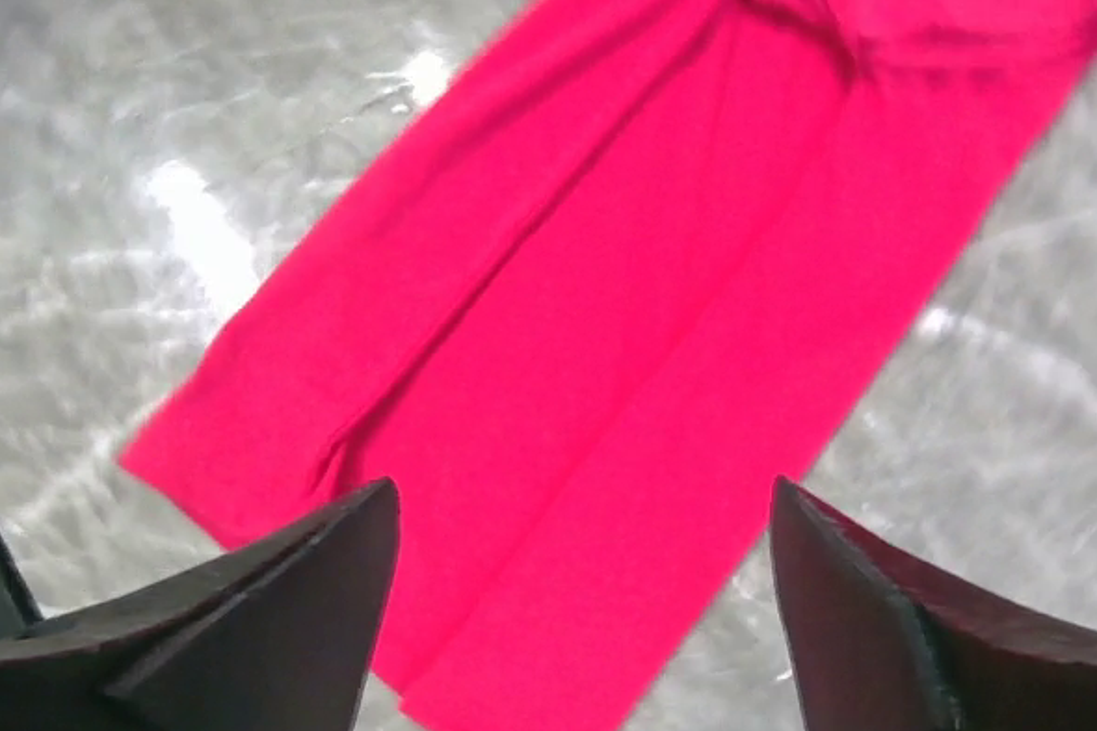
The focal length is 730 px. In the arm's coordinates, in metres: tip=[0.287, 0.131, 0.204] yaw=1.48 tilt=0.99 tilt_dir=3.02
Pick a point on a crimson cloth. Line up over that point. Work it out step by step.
Crimson cloth: at (605, 300)
Going straight down, the gripper lands at: (578, 495)
Error right in the picture ~ 0.013 m
Error up in the picture ~ 0.093 m
Picture right, in the arm's axes = (cos(yaw), sin(yaw)) = (cos(1.48), sin(1.48)) = (0.091, 0.996)
Picture up, in the arm's axes = (-sin(yaw), cos(yaw)) = (-0.996, 0.091)
Move = error right * picture right + error up * picture up = 0.013 * (0.091, 0.996) + 0.093 * (-0.996, 0.091) = (-0.091, 0.021) m
New position = tip + move = (0.287, 0.131) + (-0.091, 0.021) = (0.196, 0.152) m
Distance to move = sqrt((-0.091)**2 + 0.021**2) = 0.093 m
Lined up to begin with (within 0.02 m)? 0.093 >= 0.02, so no
